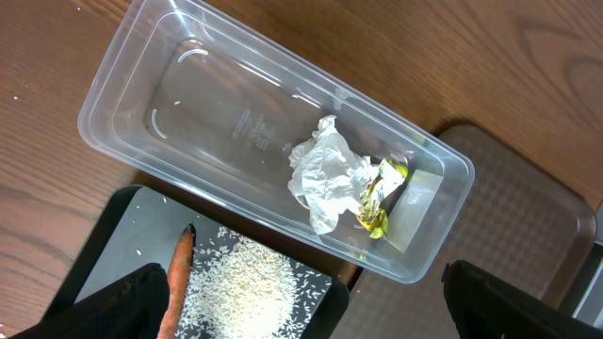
To center on the carrot, the arm must translate left.
Depth-wise, along the approach, the carrot lies in front of the fingers by 6.8 in.
